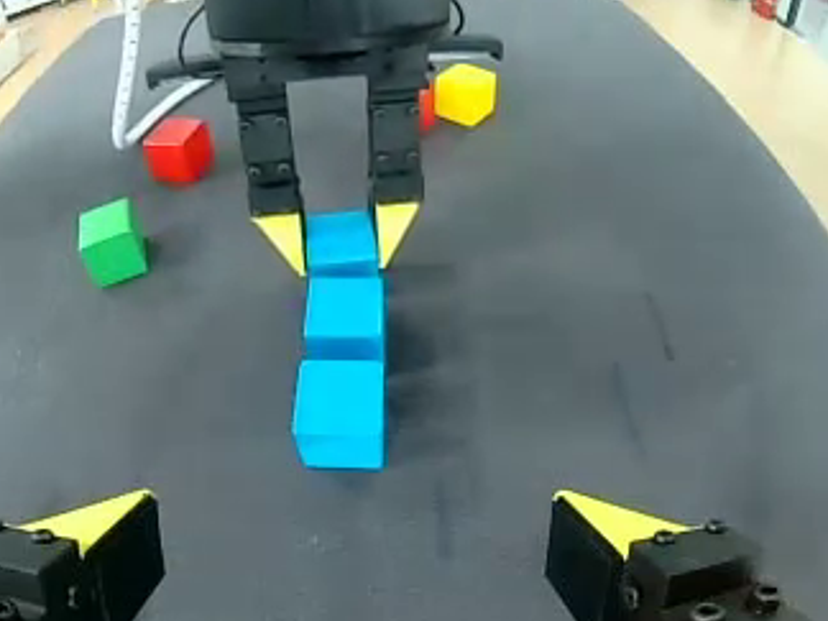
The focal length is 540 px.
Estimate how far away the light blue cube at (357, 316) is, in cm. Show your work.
True size: about 2.9 cm
Opposite edges: (307, 316), (384, 316)
Size in the image = 384 - 307 = 77 px
Depth = focal length * true size / size in the image = 540 * 2.9 / 77 = 20.3 cm
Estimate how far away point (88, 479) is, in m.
0.193
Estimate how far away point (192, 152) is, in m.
0.306
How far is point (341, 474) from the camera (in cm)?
19.5
